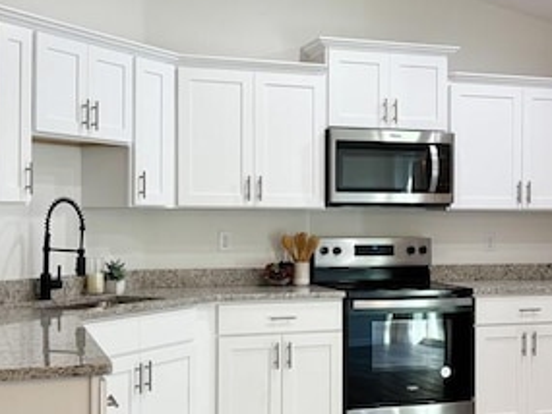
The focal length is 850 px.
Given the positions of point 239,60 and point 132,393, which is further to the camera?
point 239,60

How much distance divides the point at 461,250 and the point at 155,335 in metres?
2.36

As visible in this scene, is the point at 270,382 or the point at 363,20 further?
the point at 363,20

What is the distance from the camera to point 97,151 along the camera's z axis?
4637 mm

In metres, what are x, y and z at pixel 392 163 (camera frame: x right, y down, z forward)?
(0.70, -0.26, 5.05)

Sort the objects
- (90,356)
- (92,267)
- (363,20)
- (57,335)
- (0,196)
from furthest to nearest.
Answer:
(363,20) → (92,267) → (0,196) → (57,335) → (90,356)

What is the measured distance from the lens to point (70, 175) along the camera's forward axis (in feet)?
15.1

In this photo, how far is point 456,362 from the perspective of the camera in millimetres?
4884

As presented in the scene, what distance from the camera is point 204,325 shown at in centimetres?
451

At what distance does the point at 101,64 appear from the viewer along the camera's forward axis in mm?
4229

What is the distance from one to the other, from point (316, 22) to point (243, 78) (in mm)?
796

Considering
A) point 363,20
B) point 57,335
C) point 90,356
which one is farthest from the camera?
point 363,20

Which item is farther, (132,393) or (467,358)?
(467,358)

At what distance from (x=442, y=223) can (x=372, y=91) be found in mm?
1092

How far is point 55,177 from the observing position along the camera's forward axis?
452cm

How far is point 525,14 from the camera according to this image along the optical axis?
225 inches

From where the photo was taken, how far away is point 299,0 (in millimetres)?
5359

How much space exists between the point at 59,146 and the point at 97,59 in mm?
597

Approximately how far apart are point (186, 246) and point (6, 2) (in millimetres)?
1669

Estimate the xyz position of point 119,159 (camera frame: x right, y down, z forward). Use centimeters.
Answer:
(-80, -24, 453)

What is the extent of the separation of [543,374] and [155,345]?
7.85ft

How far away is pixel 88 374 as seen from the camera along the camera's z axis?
2346 millimetres

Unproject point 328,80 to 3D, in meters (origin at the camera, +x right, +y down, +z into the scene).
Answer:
(0.31, -0.74, 4.99)
